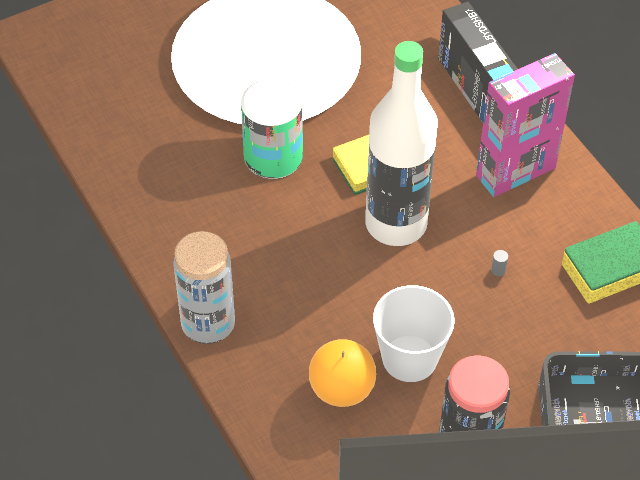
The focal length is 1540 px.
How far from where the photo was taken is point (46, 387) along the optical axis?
8.305 ft

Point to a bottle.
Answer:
[401, 155]

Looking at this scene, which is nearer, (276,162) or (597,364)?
(597,364)

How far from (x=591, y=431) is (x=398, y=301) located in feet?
1.975

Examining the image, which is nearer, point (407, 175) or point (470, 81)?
point (407, 175)

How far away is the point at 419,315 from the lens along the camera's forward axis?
1745 mm

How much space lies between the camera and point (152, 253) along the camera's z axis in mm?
1843

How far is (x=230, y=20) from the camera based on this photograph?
2060 millimetres

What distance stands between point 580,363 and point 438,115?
41.5 cm

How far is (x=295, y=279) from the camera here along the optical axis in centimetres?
182.2

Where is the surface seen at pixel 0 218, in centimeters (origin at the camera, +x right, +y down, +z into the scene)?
(-56.9, -3.8, 273.5)

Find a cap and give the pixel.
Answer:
(499, 263)

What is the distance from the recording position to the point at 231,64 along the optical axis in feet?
6.621

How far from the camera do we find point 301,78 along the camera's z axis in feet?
6.575

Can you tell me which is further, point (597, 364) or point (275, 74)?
point (275, 74)

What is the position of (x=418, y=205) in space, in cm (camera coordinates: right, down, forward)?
(11.5, -4.0, 179.7)

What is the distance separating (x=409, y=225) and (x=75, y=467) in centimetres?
88.2

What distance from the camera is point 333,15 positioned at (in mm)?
2057

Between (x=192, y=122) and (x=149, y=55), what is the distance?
0.432ft
